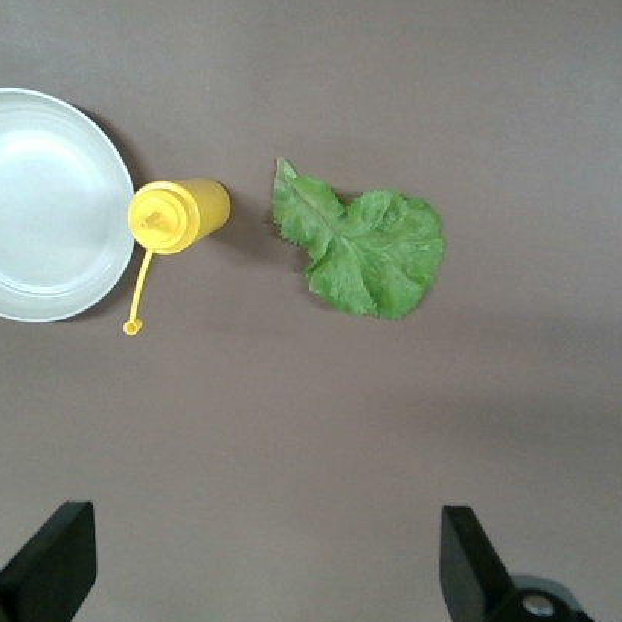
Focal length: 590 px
To move the view from the yellow squeeze bottle near 171,214 over to the green lettuce leaf, should the frame pan left or right?
right
From the camera's view, would pushing the green lettuce leaf on its right side make it slide toward the yellow squeeze bottle near 171,214?
yes
